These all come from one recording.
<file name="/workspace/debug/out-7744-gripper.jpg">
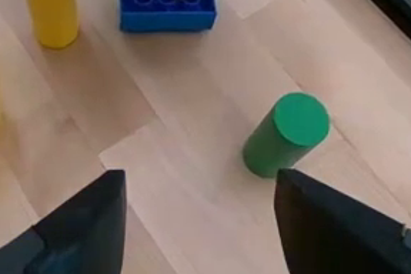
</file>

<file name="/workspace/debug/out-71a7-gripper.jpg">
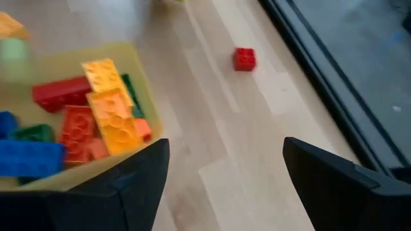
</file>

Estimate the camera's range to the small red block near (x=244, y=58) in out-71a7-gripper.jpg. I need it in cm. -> 32.4 cm
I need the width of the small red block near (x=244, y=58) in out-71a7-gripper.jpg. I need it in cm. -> 3.6 cm
